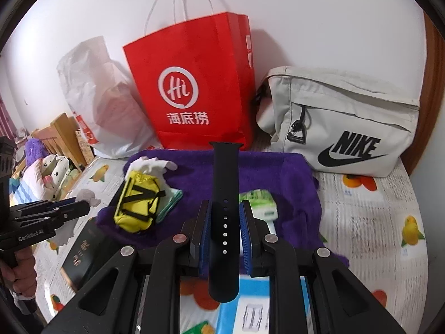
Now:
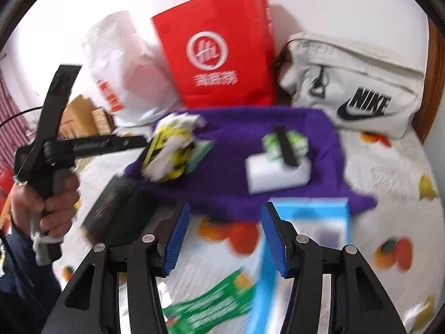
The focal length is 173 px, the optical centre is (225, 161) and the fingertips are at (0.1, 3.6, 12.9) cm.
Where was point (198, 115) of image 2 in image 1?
[167, 161]
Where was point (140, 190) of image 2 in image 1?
[113, 239]
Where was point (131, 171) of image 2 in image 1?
[103, 217]
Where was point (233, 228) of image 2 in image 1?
[197, 286]
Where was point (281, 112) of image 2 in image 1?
[256, 157]
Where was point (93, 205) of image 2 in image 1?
[72, 248]
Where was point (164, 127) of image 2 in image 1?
[134, 172]
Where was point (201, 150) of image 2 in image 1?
[170, 200]
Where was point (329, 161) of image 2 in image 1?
[303, 218]
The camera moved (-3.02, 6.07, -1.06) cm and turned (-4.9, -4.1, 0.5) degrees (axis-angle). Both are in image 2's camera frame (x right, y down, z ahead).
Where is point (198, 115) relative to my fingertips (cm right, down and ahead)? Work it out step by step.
Match in image 1: (167, 161)
Lens distortion: small
Corrected for the turn = (167, 161) rotated by (4.9, 4.1, -0.5) degrees = (180, 147)
Shift in y = 147 - 115 = 32 px
Pixels from centre = 147 - 161 = -14 px
Depth = (focal length * move down - pixels from centre * move ahead) / shift = (173 * 6.07 - (-14) * (-1.06)) / 32 = (1050.11 - 14.84) / 32 = 1035.27 / 32 = 32.4 cm
Right of the camera ~ -5.3 cm
Down from the camera ~ -8.9 cm
From the fingertips = (right, down, depth) - fingertips = (-5.3, -8.9, 32.4) - (0.1, 3.6, 12.9) = (-5.4, -12.5, 19.5) cm
If I closed now, would that point be between the fingertips? no
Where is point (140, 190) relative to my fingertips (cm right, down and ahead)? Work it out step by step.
Match in image 1: (113, 239)
Lens distortion: too large to triangulate
Estimated depth ~ 22.0 cm
Right of the camera ~ -12.0 cm
Down from the camera ~ 4.1 cm
From the fingertips = (right, down, depth) - fingertips = (-12.0, 4.1, 22.0) - (0.1, 3.6, 12.9) = (-12.1, 0.5, 9.1) cm
If I closed now, would that point be between the fingertips? no
